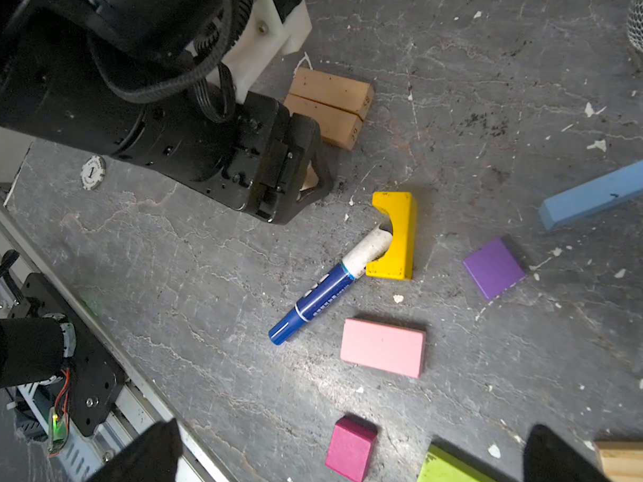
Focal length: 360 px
[request] How far is the pink block at (383, 348) located from the blue-and-white marker pen at (326, 292)?
[reply] 5.8cm
[request] How far is the magenta block at (352, 449) located from the point at (105, 12)?
[reply] 26.4cm
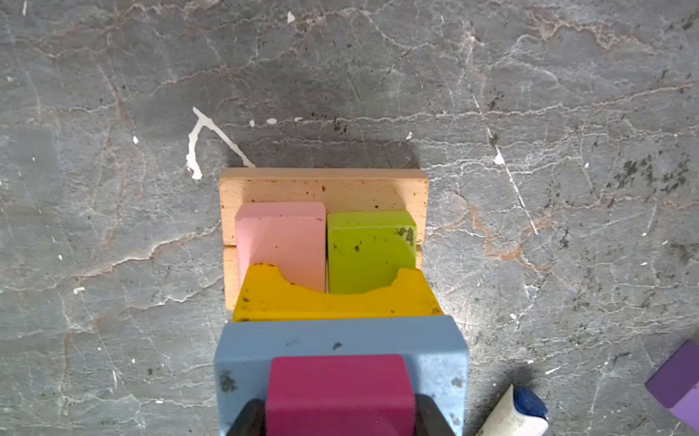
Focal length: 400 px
[request] How far is the light-blue block at (323, 337) located from the pink block at (281, 241)?
[reply] 4.1cm
[request] How far is the lime-green block at (372, 251) located from the yellow arch at (323, 301)?
[reply] 2.8cm
